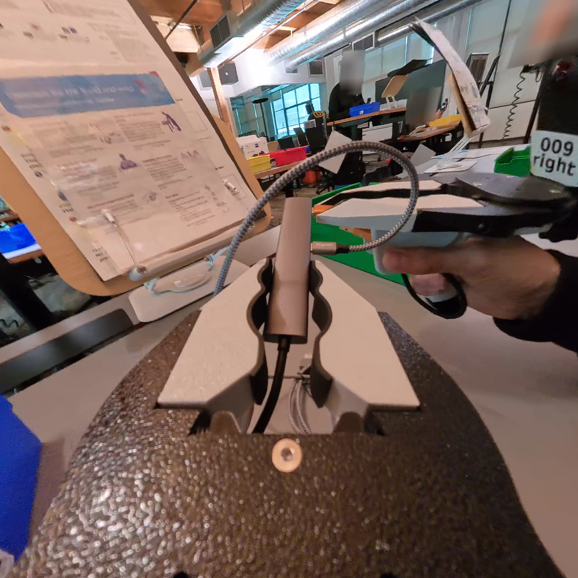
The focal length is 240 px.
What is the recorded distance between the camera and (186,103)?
422mm

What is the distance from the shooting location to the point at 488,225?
14.4cm

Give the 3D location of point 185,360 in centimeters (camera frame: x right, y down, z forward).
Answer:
(-3.2, 2.2, 7.5)

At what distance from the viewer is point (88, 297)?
2.278m

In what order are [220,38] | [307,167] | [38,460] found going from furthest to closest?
[220,38] → [38,460] → [307,167]

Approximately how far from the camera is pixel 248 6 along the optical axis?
4.081 meters

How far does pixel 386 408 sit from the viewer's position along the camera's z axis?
0.063 meters

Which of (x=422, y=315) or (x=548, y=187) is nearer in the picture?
(x=548, y=187)

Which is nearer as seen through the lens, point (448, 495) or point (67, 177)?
point (448, 495)

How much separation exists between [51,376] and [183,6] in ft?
21.517

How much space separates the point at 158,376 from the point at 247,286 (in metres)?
0.051

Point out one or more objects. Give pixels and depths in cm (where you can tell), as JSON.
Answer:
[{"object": "braided cable", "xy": [377, 146]}, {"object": "grey hub", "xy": [289, 265], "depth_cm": 13.8}]

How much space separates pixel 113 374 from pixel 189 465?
0.349 metres

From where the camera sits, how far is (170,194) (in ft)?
1.240

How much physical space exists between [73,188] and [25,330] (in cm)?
190.6

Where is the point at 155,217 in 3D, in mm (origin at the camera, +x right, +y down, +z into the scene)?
(-196, -105, 357)

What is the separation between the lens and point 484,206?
15.1 cm

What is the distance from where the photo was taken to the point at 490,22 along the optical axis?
4.982 metres
